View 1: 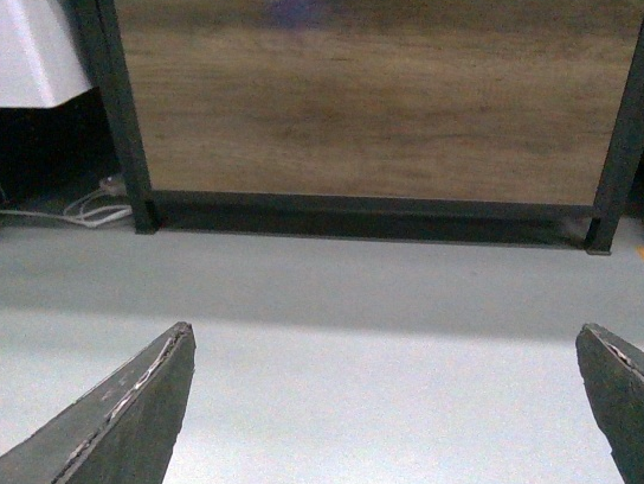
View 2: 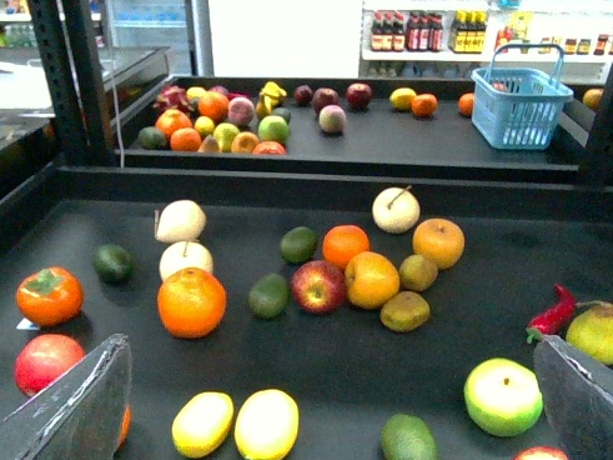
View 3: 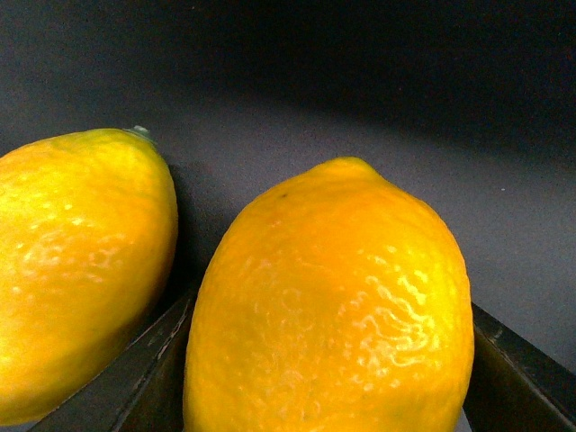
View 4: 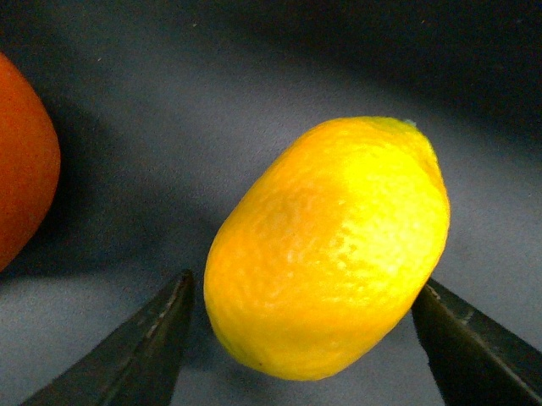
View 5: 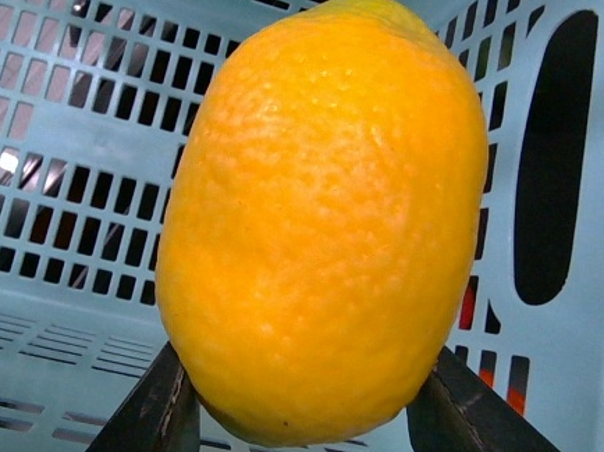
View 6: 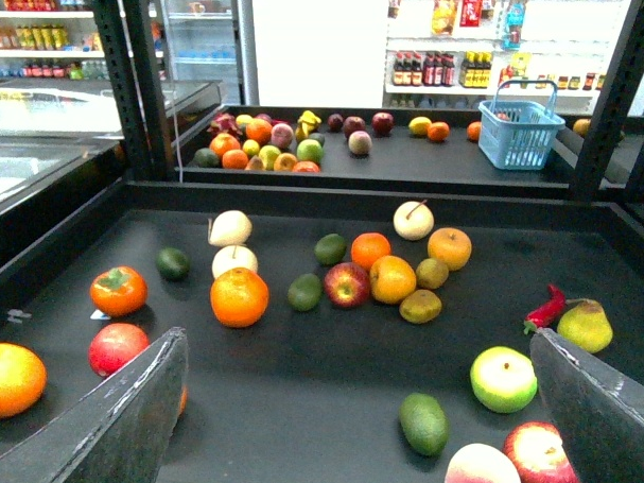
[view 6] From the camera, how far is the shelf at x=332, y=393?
~597 mm
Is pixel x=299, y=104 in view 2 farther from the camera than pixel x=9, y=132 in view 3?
Yes
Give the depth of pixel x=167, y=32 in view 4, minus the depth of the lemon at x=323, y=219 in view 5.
59 mm
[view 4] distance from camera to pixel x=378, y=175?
~76 mm
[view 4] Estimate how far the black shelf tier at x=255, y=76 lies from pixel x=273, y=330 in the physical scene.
~96 mm
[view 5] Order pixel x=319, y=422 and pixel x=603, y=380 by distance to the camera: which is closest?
Pixel x=319, y=422
